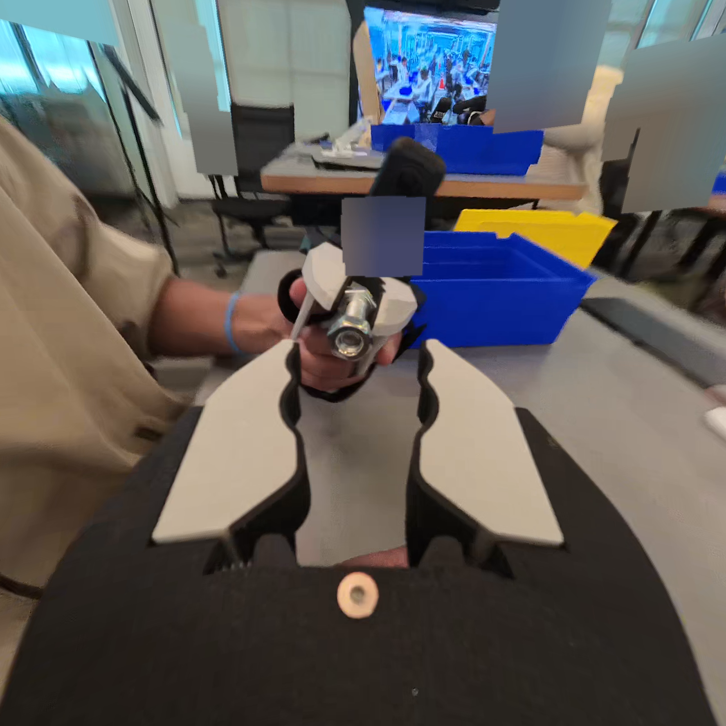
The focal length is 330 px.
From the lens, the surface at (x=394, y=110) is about 3.321 m away.
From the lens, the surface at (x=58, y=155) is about 3.393 m away.
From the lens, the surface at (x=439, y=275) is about 0.590 m away.
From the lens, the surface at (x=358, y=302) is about 0.154 m away.
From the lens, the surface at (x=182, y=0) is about 3.534 m away.
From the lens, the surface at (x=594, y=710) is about 0.039 m away.
